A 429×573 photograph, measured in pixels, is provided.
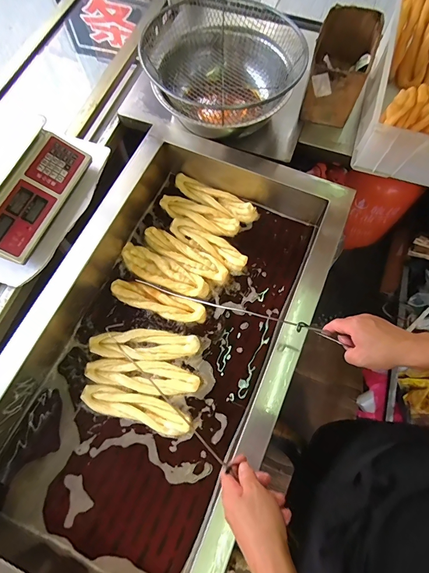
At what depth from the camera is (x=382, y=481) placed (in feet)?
1.370

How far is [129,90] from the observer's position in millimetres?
961

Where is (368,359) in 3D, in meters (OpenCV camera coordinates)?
(0.226, 0.107, 0.480)

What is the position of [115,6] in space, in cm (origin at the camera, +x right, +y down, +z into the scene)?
(-41.7, -117.6, 137.1)

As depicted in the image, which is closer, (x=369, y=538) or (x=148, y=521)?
(x=369, y=538)

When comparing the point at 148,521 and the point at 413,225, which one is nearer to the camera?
the point at 148,521

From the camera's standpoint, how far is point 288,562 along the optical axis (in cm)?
35.1

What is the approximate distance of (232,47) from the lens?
3.056 feet

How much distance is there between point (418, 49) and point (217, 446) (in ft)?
3.784

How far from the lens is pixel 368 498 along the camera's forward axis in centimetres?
41.3

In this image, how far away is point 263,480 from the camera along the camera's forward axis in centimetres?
46.6

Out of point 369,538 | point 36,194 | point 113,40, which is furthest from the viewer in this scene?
point 113,40

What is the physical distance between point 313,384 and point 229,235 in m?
0.852

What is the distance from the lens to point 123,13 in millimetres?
1380

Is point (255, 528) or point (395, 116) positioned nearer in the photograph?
point (255, 528)

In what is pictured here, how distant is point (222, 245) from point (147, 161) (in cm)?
28.8

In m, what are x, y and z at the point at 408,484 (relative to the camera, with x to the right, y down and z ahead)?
(0.228, 0.231, 0.383)

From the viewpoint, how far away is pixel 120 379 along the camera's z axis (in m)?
0.751

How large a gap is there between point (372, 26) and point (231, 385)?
3.352 feet

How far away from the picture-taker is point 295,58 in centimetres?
85.4

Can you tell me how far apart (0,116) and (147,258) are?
1.578 feet

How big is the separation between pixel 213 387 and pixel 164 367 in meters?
0.121

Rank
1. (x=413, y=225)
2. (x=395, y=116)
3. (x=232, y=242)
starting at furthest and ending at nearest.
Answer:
(x=413, y=225) > (x=232, y=242) > (x=395, y=116)
